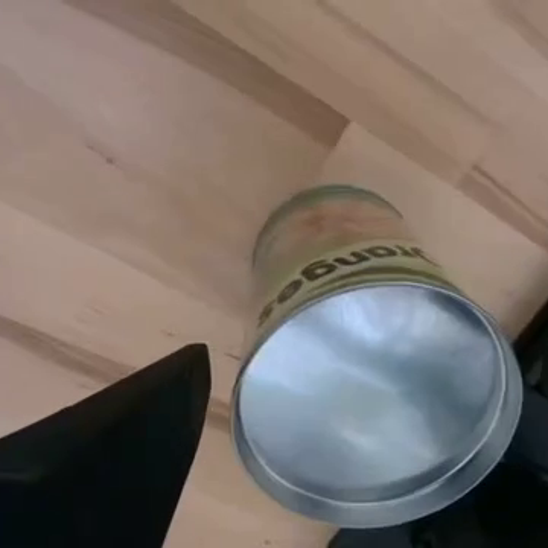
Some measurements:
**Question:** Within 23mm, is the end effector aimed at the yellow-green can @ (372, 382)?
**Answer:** yes

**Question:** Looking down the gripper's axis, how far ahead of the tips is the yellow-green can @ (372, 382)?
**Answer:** 11mm

